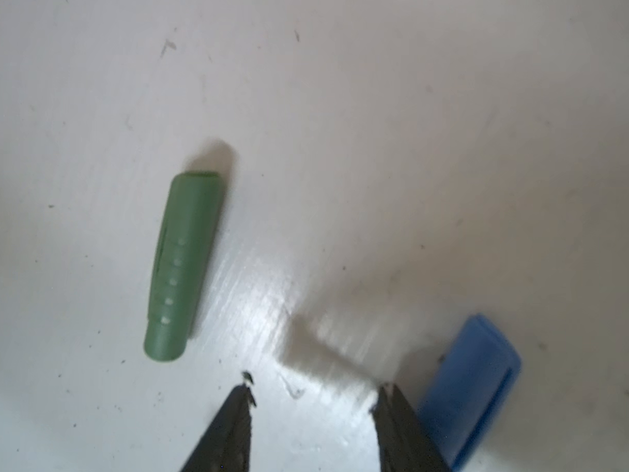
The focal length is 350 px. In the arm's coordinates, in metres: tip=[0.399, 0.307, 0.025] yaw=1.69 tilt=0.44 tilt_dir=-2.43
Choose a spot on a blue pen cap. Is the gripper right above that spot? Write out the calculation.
Blue pen cap: pixel (461, 404)
Spot straight below the gripper: (321, 375)
Offset right in the image ≈ 0.039 m
Offset up in the image ≈ 0.003 m
Image right, in the arm's axes = (cos(yaw), sin(yaw)) = (cos(1.69), sin(1.69)) = (-0.119, 0.993)
Image up, in the arm's axes = (-sin(yaw), cos(yaw)) = (-0.993, -0.119)
Move = offset right × image right + offset up × image up = 0.039 × (-0.119, 0.993) + 0.003 × (-0.993, -0.119) = (-0.008, 0.038) m
Goal = tip + move = (0.399, 0.307) + (-0.008, 0.038) = (0.391, 0.345) m
Distance to move = √((-0.008)² + 0.038²) = 0.039 m
Lined up (within 0.02 m)? 0.039 ≥ 0.02, so no
